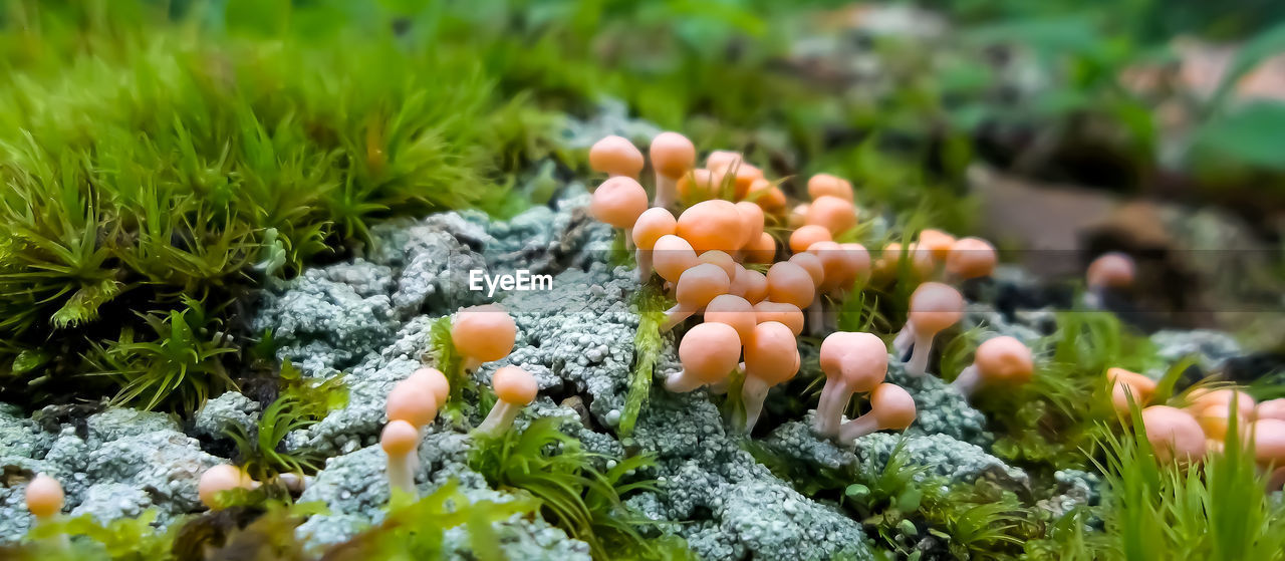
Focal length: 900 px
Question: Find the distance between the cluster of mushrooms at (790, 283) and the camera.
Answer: Around 2.3 inches

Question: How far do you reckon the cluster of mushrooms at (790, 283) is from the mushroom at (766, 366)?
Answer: Around 0.3 inches

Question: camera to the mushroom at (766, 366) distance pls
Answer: Around 2.2 inches

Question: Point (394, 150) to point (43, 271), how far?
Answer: Around 1.0 inches

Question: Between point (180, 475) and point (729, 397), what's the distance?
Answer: Around 1.3 inches

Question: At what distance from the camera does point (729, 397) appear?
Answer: Around 2.3 inches

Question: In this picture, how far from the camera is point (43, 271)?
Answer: Around 2.3 inches

